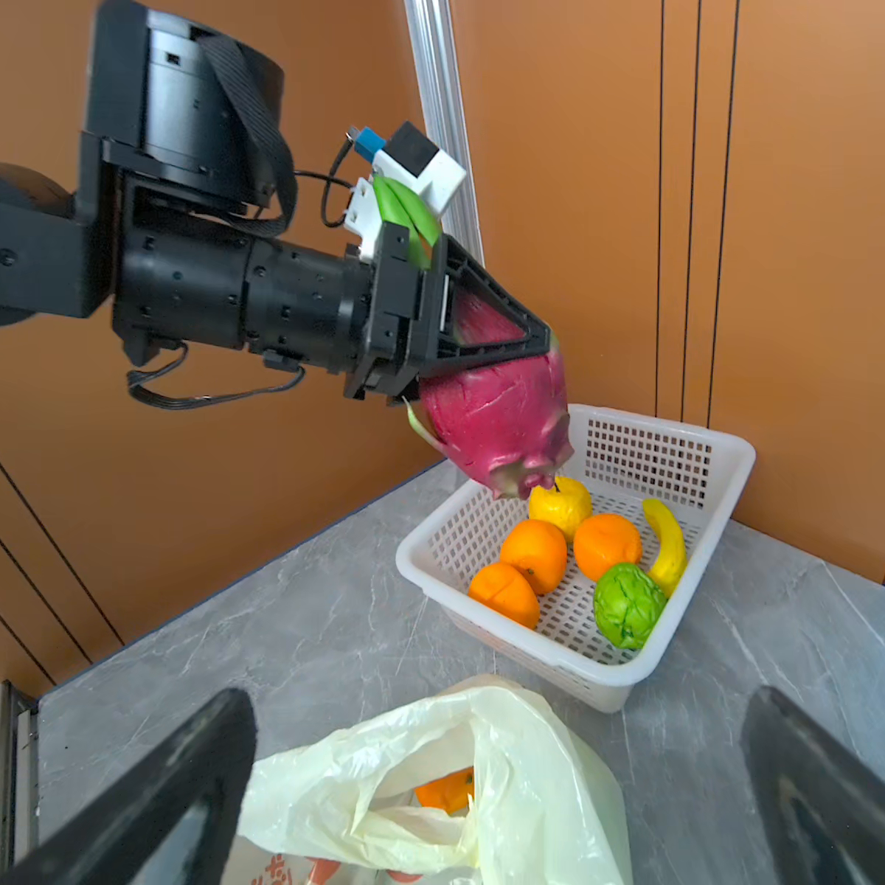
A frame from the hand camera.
Q: Relative to the gripper's fingertips, which is farther away, the green fruit at pixel column 628, row 600 or the dragon fruit at pixel column 495, row 410?
A: green fruit
Q: To bring the orange at pixel column 535, row 545 into line with the stationary gripper, toward which side of the picture should it be moved?
A: left
Q: Is the dragon fruit at pixel column 495, row 410 supposed to come closer to the camera or go farther from the camera to get to the orange at pixel column 535, row 545?
A: farther
